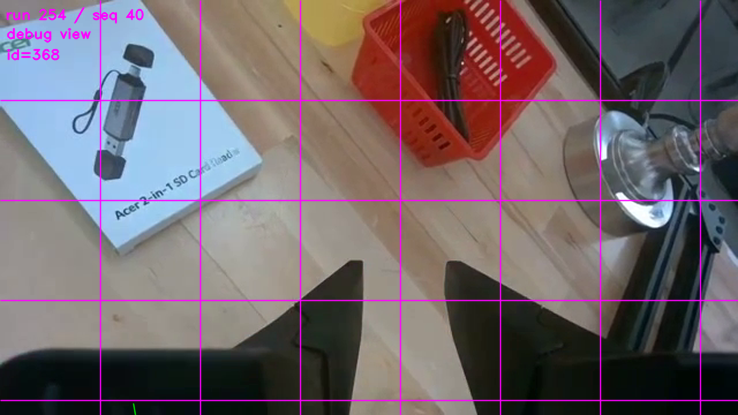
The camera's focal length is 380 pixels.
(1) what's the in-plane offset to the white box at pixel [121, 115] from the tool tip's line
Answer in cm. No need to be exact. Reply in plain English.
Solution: The in-plane displacement between the gripper axis and the white box at pixel [121, 115] amounts to 13cm to the left and 3cm up.
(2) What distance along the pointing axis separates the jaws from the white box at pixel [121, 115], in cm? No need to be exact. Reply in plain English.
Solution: Only counting the approach direction, the white box at pixel [121, 115] is forward of the fingertip plane by 9cm.
